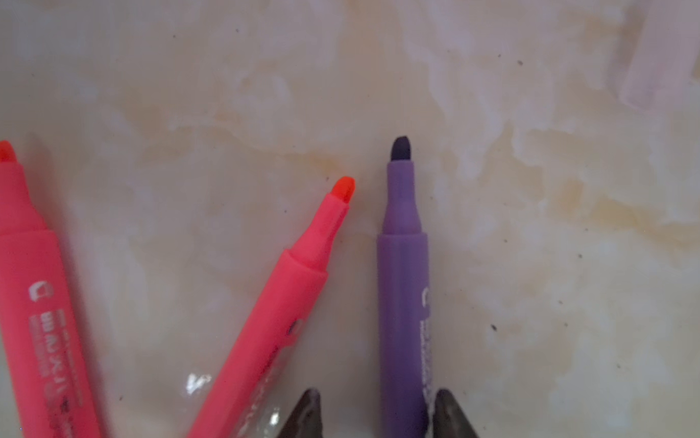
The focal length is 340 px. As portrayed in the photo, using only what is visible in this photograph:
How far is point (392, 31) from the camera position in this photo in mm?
106

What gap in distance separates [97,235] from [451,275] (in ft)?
0.361

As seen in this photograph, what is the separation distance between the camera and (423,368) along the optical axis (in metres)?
0.095

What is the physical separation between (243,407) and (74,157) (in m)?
0.088

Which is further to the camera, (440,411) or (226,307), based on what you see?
(226,307)

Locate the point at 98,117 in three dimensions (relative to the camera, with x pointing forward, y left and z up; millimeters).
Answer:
(112, 77, 29)

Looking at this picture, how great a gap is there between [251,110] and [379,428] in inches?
3.97

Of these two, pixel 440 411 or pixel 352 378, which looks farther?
pixel 352 378

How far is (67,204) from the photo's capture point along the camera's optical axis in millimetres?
112

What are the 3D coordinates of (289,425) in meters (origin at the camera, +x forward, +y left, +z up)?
(0.081, 0.014, -0.045)

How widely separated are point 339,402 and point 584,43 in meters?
0.131

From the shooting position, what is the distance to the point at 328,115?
10.8cm

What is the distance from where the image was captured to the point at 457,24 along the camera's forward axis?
0.344 ft

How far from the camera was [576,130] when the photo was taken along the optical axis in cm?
10.3

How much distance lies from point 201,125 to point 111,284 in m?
0.054

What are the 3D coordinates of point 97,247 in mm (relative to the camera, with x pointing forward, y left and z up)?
(112, 77, -8)

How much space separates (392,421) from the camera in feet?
0.316

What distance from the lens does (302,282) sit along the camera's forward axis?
0.097 metres

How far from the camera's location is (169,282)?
11.1 centimetres

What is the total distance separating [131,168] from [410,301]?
3.65 inches
